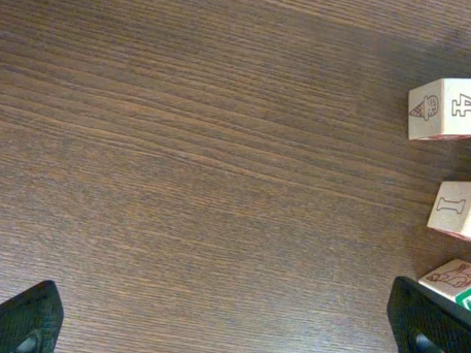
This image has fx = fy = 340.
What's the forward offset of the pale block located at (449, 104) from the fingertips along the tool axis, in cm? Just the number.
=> 10.7
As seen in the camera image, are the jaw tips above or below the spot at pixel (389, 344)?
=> above
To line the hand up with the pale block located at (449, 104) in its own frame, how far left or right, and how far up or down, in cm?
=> right 11.9; up 3.0
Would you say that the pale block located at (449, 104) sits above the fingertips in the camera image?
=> yes
